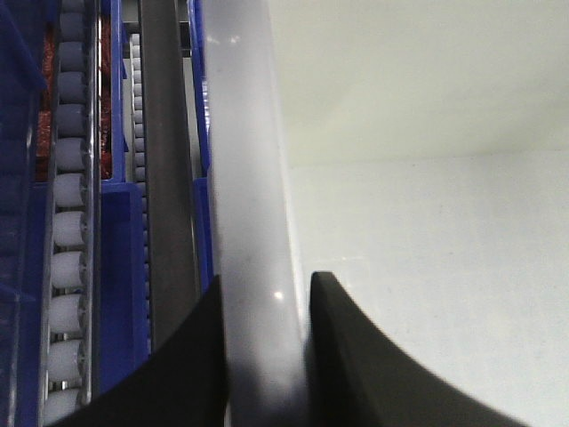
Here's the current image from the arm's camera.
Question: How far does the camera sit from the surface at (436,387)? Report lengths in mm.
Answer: roughly 69 mm

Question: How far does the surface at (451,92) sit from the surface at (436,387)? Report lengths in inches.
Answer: roughly 8.6 in

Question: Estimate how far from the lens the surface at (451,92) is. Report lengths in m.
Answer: roughly 0.254 m

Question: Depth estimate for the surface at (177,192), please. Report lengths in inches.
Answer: roughly 13.4 in

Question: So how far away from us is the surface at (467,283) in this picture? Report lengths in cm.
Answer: roughly 31.7 cm

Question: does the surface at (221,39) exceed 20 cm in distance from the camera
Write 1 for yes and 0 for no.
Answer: 0

